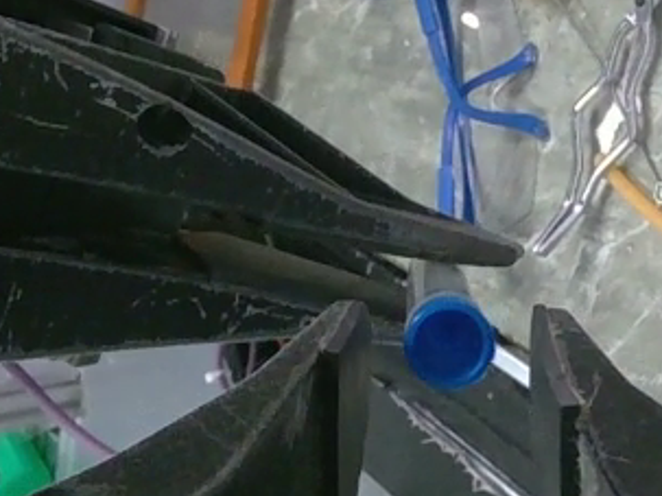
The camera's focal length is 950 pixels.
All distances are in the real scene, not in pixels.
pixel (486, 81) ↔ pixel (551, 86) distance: 3.4 cm
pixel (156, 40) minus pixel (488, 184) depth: -26.9 cm
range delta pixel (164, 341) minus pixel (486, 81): -27.4 cm
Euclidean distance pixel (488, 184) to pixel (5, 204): 33.7 cm
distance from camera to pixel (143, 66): 18.9 cm
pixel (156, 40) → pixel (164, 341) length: 6.5 cm
